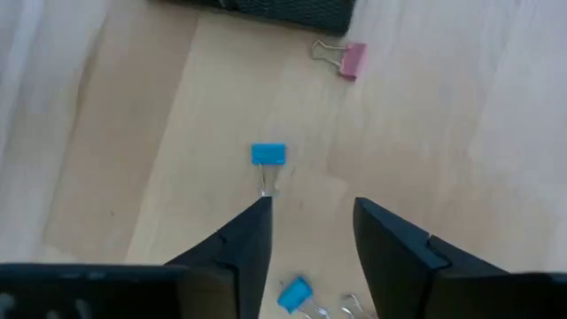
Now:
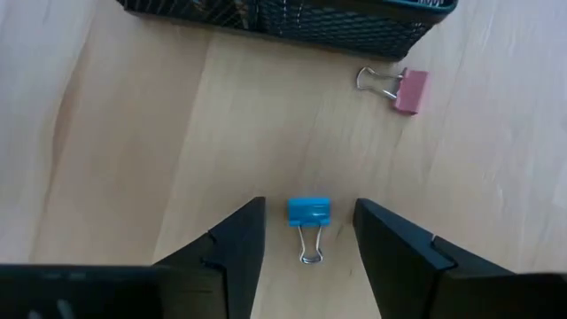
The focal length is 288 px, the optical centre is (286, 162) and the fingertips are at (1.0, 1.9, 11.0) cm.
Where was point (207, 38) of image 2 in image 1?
[196, 16]
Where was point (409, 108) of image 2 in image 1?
[351, 74]
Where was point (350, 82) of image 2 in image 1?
[305, 53]
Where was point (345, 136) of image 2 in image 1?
[300, 97]
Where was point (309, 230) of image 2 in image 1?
[268, 169]
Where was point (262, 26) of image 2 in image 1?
[237, 4]
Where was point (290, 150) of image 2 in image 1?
[257, 107]
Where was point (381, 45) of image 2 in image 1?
[330, 21]
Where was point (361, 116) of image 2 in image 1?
[313, 81]
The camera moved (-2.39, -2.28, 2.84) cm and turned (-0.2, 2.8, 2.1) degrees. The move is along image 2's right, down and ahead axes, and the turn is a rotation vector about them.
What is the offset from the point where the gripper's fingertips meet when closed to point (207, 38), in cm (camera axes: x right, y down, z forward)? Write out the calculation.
In image 1: (196, 16)
Lens distortion: small
Without the rotation = (196, 16) rotated by (0.2, -2.8, -2.1) degrees = (175, 16)
Parallax in x = 175 − 207 = -32 px
Pixels from centre = 175 − 286 = -111 px
Depth = (focal length × move right − pixels from centre × move ahead) ÷ parallax = (288 × (-2.39) − (-111) × 2.84) ÷ (-32) = (-688.32 − (-315.24)) ÷ (-32) = -373.08 ÷ (-32) = 11.7 cm
Right of the camera = (x − centre x) × depth ÷ focal length = (207 − 286) × 11.7 ÷ 288 = -3.2 cm
Down from the camera = (y − centre y) × depth ÷ focal length = (38 − 162) × 11.7 ÷ 288 = -5.0 cm
Offset = (right, down, depth) − fingertips = (-3.2, -5.0, 11.7) − (1.0, 1.9, 11.0) = (-4.2, -6.9, 0.7) cm
Is that point where the fingertips would close? no
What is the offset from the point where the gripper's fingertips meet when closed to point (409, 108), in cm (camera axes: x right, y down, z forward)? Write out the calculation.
In image 1: (351, 74)
Lens distortion: small
Without the rotation = (351, 74) rotated by (0.2, -2.8, -2.1) degrees = (333, 72)
Parallax in x = 333 − 409 = -76 px
Pixels from centre = 333 − 286 = 47 px
Depth = (focal length × move right − pixels from centre × move ahead) ÷ parallax = (288 × (-2.39) − 47 × 2.84) ÷ (-76) = (-688.32 − 133.48) ÷ (-76) = -821.8 ÷ (-76) = 10.8 cm
Right of the camera = (x − centre x) × depth ÷ focal length = (409 − 286) × 10.8 ÷ 288 = 4.6 cm
Down from the camera = (y − centre y) × depth ÷ focal length = (108 − 162) × 10.8 ÷ 288 = -2.0 cm
Offset = (right, down, depth) − fingertips = (4.6, -2.0, 10.8) − (1.0, 1.9, 11.0) = (3.6, -3.9, -0.2) cm
Is that point where the fingertips would close? no
